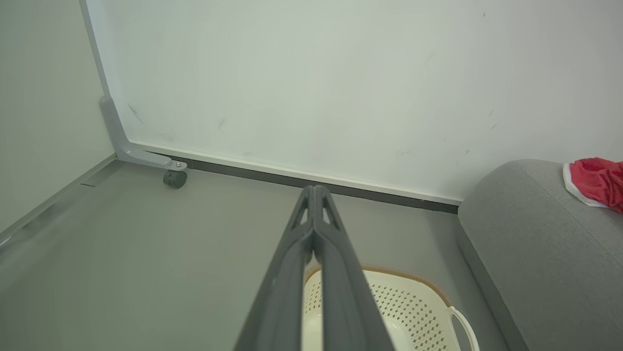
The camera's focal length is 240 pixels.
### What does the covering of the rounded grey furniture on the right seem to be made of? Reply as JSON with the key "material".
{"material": "fabric"}

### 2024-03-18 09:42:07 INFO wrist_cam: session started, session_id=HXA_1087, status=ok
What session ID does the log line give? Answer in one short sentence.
The session ID is HXA_1087.

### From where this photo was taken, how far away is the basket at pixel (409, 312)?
That's 504 millimetres.

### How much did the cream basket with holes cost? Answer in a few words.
Can't tell from the photo.

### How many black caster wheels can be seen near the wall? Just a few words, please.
One caster wheel.

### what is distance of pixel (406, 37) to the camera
550 millimetres or so.

